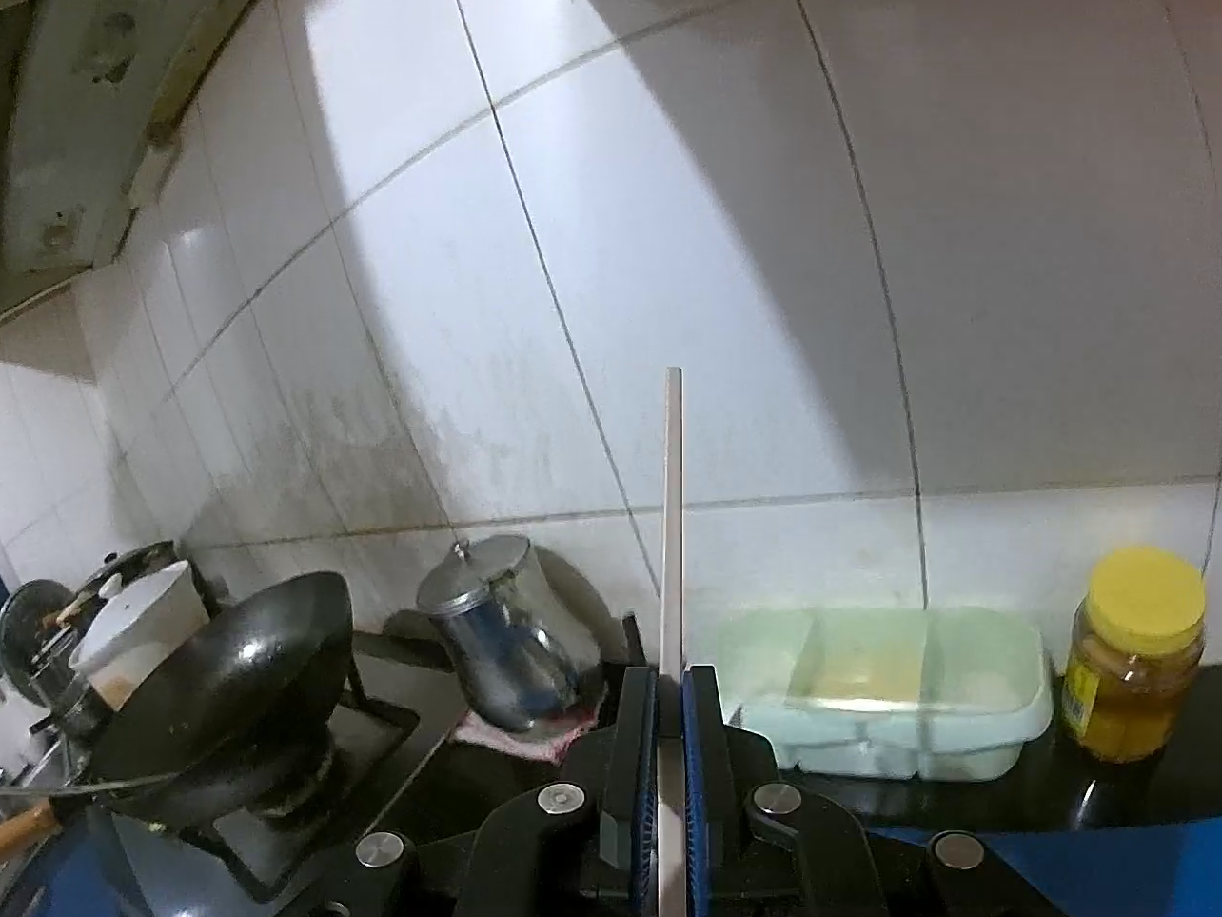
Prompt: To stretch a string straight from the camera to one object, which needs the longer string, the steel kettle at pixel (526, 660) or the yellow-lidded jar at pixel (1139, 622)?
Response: The steel kettle.

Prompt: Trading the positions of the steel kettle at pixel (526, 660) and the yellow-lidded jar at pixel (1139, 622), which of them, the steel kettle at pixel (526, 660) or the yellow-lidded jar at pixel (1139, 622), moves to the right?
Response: The steel kettle.

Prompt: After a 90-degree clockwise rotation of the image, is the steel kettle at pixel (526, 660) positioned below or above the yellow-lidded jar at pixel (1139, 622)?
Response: Above.

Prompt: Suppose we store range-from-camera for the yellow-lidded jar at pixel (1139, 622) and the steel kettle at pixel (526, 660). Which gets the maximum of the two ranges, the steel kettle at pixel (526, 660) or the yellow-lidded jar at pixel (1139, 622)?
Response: The steel kettle.

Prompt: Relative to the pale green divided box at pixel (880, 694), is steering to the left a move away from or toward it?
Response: Away from.

